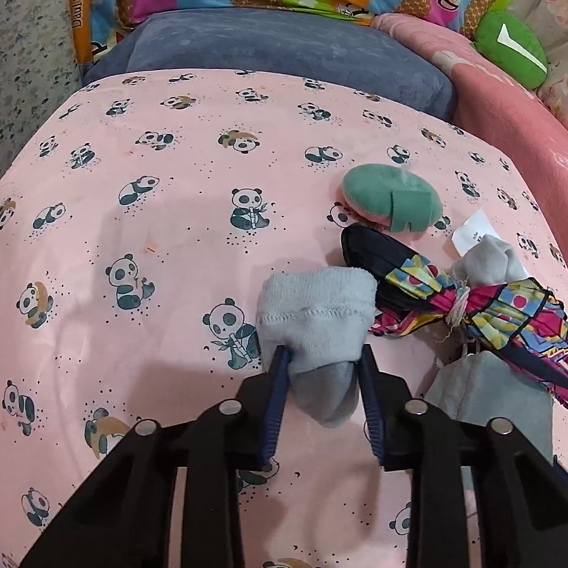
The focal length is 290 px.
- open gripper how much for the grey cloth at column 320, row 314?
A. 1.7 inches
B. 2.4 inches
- A. 1.7 inches
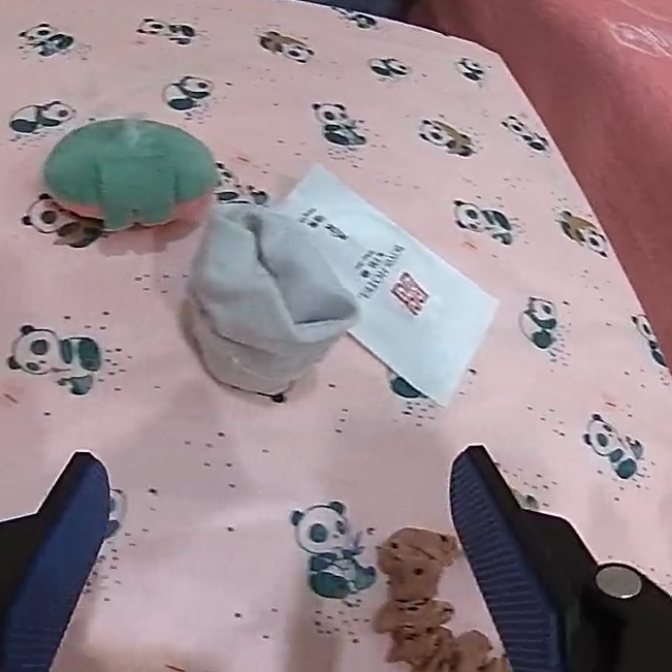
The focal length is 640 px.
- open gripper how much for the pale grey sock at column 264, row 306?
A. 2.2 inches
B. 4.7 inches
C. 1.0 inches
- A. 2.2 inches
